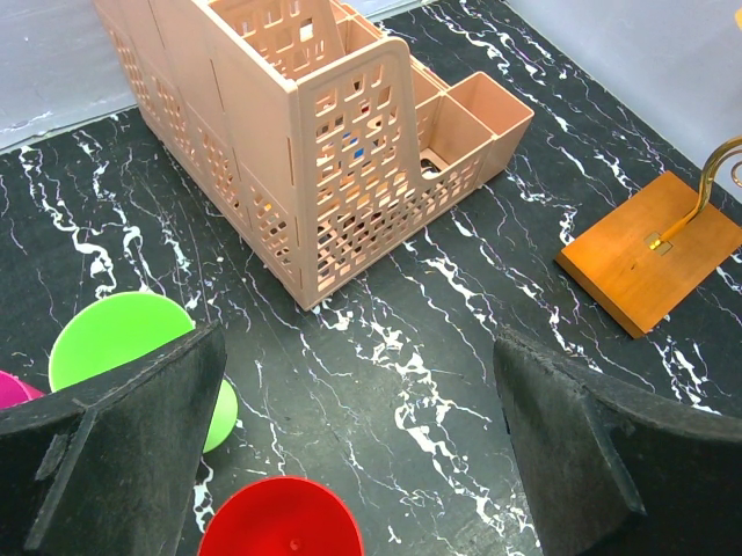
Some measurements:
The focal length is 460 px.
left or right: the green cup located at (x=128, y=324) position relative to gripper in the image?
Left.
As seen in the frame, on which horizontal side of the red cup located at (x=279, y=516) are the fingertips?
Right.
